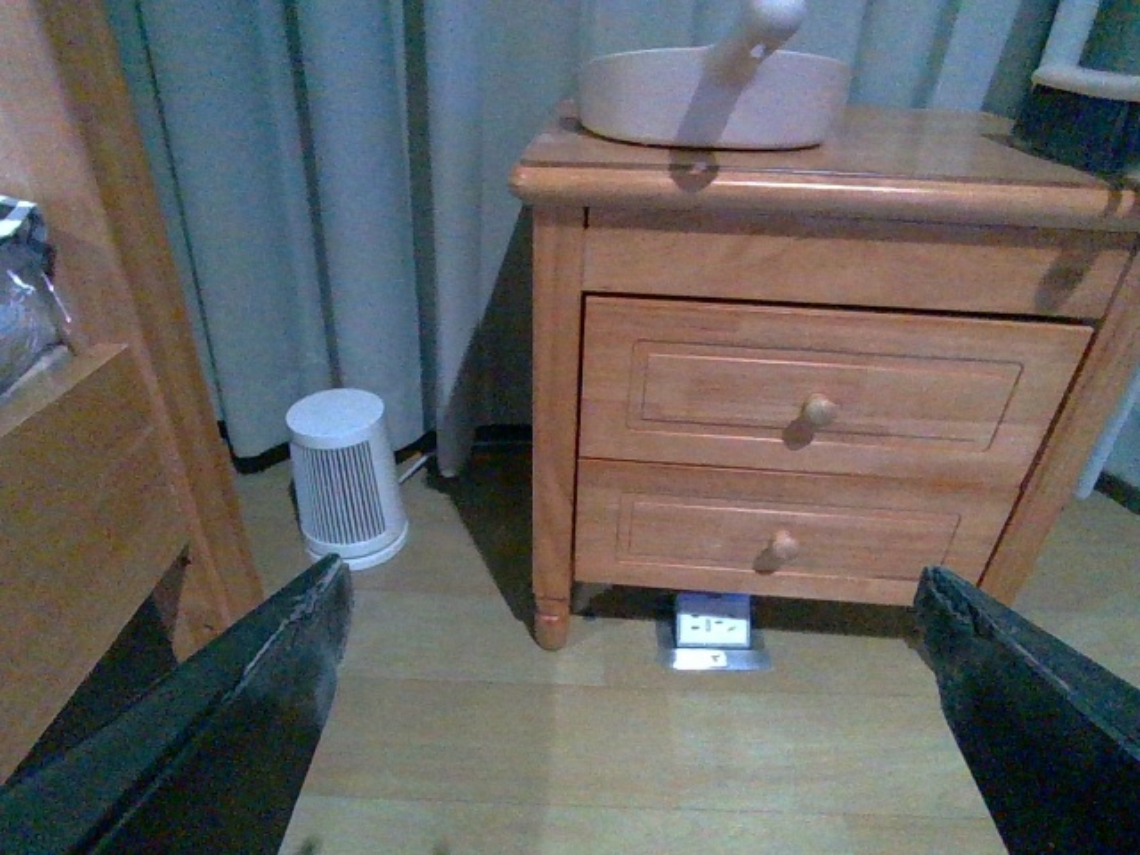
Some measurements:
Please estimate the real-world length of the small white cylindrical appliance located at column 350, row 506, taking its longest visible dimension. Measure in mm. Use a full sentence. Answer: The real-world length of the small white cylindrical appliance located at column 350, row 506 comes to approximately 220 millimetres.
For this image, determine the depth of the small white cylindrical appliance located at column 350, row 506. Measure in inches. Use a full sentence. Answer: In camera coordinates, the small white cylindrical appliance located at column 350, row 506 has a depth of 32.8 inches.
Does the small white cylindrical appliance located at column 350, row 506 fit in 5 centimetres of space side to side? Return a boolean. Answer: false
